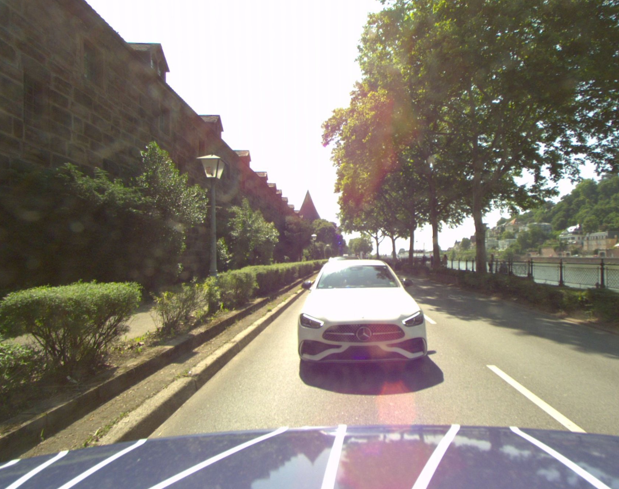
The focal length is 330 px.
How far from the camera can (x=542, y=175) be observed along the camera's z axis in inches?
900

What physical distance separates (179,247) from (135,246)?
8.46ft

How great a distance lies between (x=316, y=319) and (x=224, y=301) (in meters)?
4.08

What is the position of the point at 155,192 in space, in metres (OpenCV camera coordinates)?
(-4.74, -1.60, 11.17)

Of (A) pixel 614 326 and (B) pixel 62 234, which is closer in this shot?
(A) pixel 614 326

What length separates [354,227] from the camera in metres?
76.5

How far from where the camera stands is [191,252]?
59.2 ft

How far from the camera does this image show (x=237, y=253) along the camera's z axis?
21269 mm

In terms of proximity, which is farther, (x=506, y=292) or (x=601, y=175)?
(x=601, y=175)

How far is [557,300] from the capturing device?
856 centimetres

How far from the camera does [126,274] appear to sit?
9947 mm

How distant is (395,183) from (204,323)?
3155cm

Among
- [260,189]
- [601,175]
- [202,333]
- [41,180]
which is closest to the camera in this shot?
[202,333]

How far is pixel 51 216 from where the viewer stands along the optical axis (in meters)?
8.22

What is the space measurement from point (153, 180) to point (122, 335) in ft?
27.4

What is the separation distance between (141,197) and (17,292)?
12.8ft

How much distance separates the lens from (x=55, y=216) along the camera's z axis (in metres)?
8.25

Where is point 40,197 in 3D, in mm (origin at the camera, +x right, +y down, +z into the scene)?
(-6073, -1057, 8422)

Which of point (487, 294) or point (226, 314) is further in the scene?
point (487, 294)

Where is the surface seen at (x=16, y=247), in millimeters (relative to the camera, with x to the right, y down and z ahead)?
(-6516, 86, 8279)

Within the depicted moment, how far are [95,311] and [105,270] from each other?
6487 millimetres

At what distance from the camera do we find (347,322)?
4.32 metres

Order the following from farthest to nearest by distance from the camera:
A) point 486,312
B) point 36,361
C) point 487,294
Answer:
point 487,294 > point 486,312 > point 36,361
